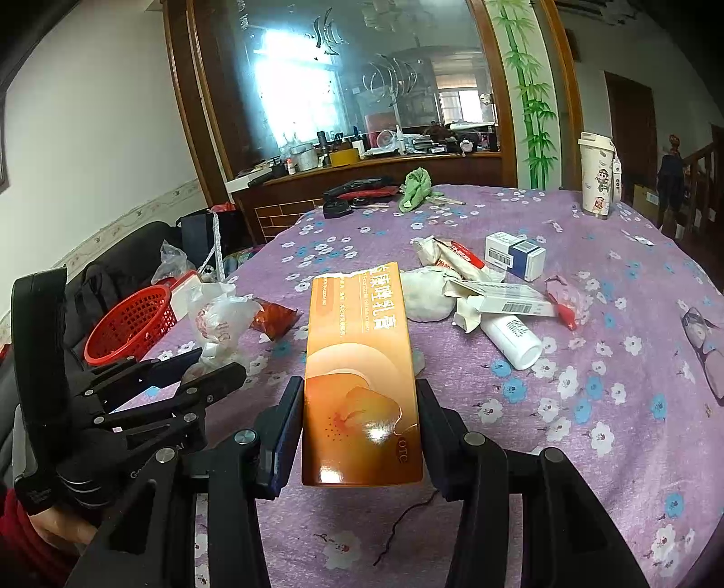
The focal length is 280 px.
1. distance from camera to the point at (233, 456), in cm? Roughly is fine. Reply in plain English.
The camera sees the point at (233, 456) at a depth of 7 cm.
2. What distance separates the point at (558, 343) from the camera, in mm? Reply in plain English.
From where the picture was taken, the point at (558, 343) is about 201 mm away.
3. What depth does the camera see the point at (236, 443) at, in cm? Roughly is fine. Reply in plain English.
In camera coordinates, the point at (236, 443) has a depth of 7 cm.
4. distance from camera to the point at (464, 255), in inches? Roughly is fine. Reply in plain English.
The point at (464, 255) is at a depth of 12 in.
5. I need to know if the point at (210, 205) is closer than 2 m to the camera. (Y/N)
Y
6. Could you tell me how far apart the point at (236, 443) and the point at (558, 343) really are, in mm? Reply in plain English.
Taking depth into account, the point at (236, 443) and the point at (558, 343) are 253 mm apart.
